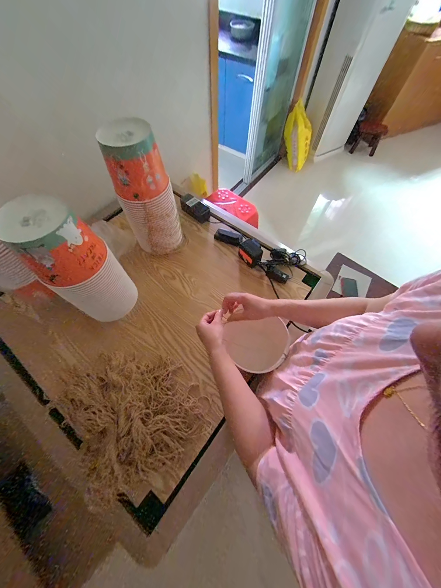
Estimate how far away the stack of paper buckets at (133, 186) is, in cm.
63.4
